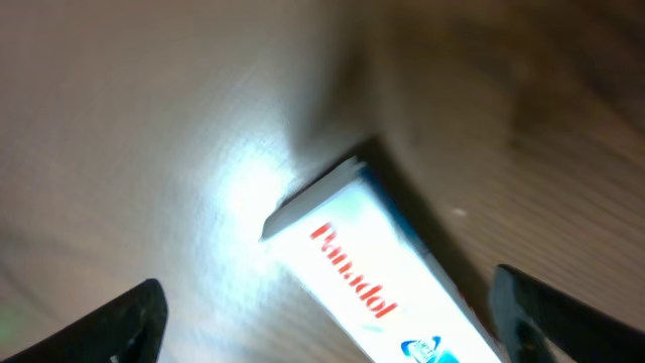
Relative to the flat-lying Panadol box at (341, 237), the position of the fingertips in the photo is lower.
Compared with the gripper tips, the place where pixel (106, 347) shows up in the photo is lower.
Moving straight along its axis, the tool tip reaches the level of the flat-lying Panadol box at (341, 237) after 1.5 in.
